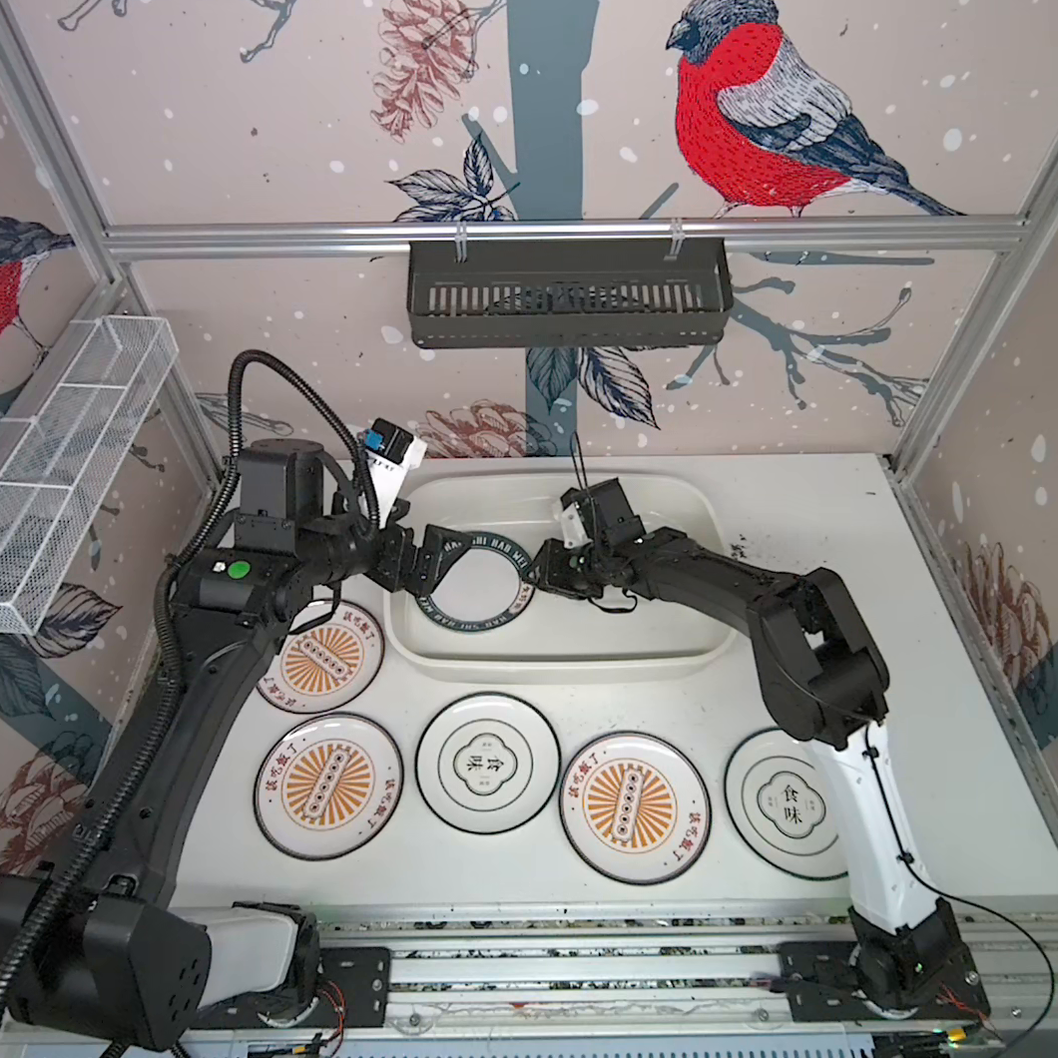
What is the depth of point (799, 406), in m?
1.200
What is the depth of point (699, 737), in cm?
92.4
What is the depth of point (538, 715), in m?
0.926
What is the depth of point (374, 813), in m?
0.860
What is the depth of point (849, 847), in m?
0.656
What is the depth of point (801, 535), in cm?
113.8
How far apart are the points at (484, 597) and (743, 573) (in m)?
0.441
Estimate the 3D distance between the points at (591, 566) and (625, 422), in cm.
40.0
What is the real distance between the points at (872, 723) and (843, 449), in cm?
75.3
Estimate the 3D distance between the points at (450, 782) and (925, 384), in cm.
94.3
